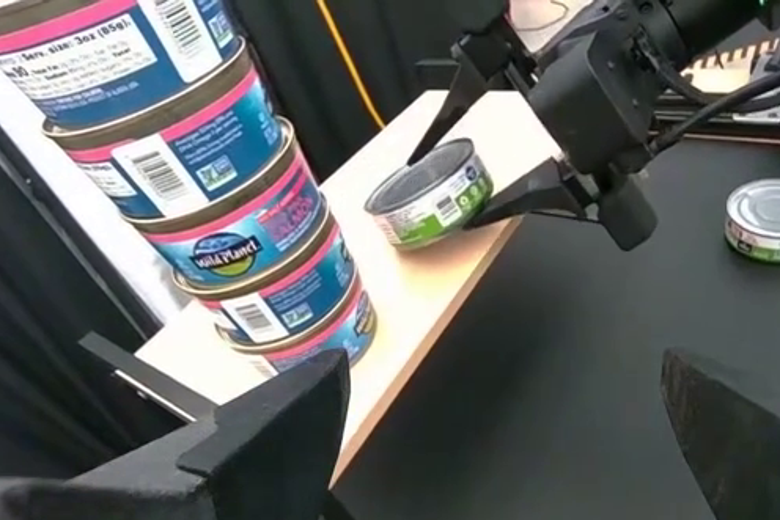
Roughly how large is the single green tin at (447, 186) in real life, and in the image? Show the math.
Actual size ≈ 7.7 cm
Edge pixels: (383, 228), (484, 164)
Size in the image = √((484 - 383)² + (228 - 164)²) = 120 px
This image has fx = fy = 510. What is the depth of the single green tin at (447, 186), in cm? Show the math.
Distance = focal length · actual size / size in the image = 510 · 7.7 / 120 = 32.7 cm
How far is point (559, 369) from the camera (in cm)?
44.3
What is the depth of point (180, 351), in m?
0.342
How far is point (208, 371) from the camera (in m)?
0.320
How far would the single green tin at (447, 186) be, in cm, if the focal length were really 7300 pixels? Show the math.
Distance = focal length · actual size / size in the image = 7300 · 7.7 / 120 = 468.4 cm
